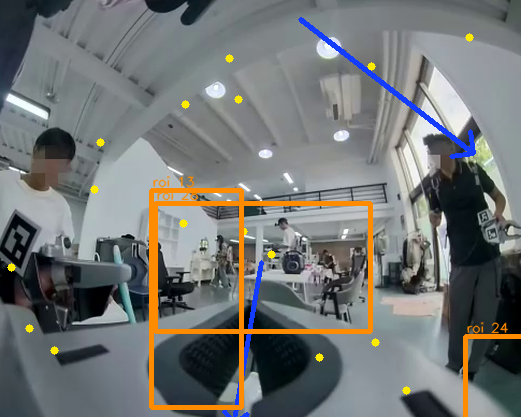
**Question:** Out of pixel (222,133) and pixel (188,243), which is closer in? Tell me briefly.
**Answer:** Between pixel (222,133) and pixel (188,243), the one that comes first in depth is pixel (188,243).

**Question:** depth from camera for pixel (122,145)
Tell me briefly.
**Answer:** The depth of pixel (122,145) is 1.91 metres.

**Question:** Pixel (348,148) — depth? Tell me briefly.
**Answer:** Pixel (348,148) lies at roughly 6.42 metres from the camera.

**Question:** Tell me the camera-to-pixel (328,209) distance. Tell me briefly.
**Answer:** From the viewpoint of this photo, pixel (328,209) is 6.11 metres away.

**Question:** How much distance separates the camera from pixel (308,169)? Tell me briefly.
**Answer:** The camera sees pixel (308,169) at a depth of 7.02 metres.

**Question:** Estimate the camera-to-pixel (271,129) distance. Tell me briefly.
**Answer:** The z-distance from the camera to pixel (271,129) is 6.45 metres.

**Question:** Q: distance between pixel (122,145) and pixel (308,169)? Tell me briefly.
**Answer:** As the crow flies, pixel (122,145) to pixel (308,169) is 6.68 metres.

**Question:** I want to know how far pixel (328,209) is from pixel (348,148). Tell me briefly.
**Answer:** The estimated distance from pixel (348,148) to pixel (328,209) is 2.92 metres.

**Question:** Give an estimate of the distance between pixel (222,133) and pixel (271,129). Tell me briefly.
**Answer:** The distance from pixel (222,133) to pixel (271,129) is 2.12 metres.

